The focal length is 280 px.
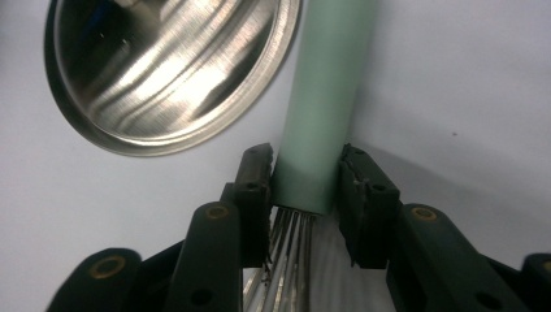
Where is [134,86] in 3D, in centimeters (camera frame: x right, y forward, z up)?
(-7.0, 14.0, 3.4)

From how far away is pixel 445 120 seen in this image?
105 millimetres

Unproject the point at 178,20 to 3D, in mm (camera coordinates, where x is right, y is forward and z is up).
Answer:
(-46, 136, 65)

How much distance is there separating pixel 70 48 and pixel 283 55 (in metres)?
0.119

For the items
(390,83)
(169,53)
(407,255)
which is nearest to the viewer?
(407,255)

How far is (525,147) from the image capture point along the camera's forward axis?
9.7cm

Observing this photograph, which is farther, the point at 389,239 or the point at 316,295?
the point at 316,295

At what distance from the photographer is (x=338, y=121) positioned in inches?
3.52

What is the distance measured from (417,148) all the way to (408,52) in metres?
0.038

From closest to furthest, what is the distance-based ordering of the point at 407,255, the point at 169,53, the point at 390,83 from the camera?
1. the point at 407,255
2. the point at 390,83
3. the point at 169,53

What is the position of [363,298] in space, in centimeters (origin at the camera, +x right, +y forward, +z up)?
(3.3, 10.5, -5.3)

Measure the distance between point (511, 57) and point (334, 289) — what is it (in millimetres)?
107

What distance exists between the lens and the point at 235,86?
0.411ft

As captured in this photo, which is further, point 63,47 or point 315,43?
point 63,47

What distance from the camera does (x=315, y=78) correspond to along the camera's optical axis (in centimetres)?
8.8

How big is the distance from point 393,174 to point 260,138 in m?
0.055

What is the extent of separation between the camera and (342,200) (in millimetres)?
88

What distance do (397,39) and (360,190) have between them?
72 mm

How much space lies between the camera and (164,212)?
0.429 feet

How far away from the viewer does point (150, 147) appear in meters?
0.135

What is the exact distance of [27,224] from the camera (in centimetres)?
15.2

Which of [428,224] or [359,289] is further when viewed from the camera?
[359,289]

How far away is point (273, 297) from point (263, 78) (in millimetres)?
86
